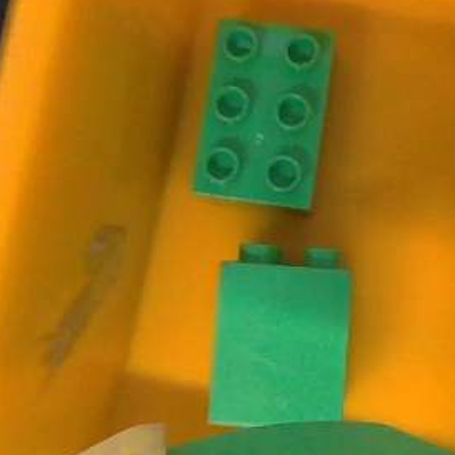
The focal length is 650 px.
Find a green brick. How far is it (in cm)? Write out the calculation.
Position in the image: (264, 115)
Opposite edges: (251, 200), (278, 25)
Size in pixels = √((278 − 251)² + (200 − 25)²) = 177 px
Real size ≈ 4.7 cm
Depth = focal length × real size / size in pixels = 650 × 4.7 / 177 = 17.3 cm
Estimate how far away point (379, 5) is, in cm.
18.1
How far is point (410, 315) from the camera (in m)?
0.18
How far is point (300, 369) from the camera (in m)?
0.15
